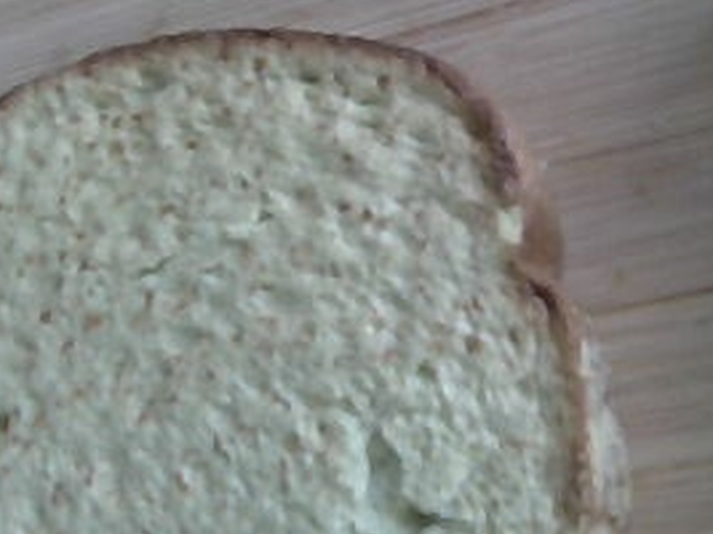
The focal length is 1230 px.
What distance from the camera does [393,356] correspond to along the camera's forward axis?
0.563ft

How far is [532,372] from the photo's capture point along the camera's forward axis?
0.165 m

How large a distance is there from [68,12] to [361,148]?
0.073m

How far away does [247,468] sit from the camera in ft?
0.584

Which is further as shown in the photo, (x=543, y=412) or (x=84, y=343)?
(x=84, y=343)

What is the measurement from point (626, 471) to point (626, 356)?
16mm

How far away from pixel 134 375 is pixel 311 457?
30 mm

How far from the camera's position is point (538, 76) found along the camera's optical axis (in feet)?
0.606

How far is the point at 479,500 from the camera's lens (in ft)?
0.545

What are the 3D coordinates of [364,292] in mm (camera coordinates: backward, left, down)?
(-174, -1, 3)

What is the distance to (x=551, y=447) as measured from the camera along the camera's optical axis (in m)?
0.163

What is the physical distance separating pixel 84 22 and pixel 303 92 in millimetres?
57

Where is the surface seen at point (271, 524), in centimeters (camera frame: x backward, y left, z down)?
(-17.6, 1.2, 3.6)

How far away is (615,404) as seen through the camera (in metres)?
0.178

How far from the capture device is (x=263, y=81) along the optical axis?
0.182 meters

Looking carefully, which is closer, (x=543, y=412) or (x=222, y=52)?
(x=543, y=412)

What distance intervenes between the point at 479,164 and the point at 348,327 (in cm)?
2.9

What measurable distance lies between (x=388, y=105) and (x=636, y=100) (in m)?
0.037

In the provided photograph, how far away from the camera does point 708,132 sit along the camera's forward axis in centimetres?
17.4

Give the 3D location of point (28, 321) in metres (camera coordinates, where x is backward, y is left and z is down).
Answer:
(-0.193, 0.050, 0.008)
